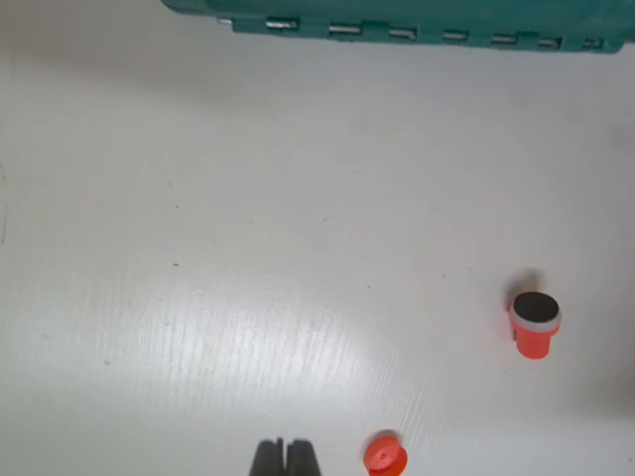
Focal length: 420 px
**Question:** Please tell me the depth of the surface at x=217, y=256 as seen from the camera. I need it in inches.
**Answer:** Approximately 7.6 inches.

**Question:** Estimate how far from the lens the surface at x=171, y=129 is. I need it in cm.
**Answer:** Somewhere near 17.2 centimeters.

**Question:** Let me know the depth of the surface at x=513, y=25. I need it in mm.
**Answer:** Around 173 millimeters.

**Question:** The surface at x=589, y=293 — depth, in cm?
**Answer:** 28.9 centimeters, roughly.

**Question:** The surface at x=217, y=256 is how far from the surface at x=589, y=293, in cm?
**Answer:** ~24.6 centimeters

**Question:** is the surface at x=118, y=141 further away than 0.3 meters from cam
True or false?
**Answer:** False

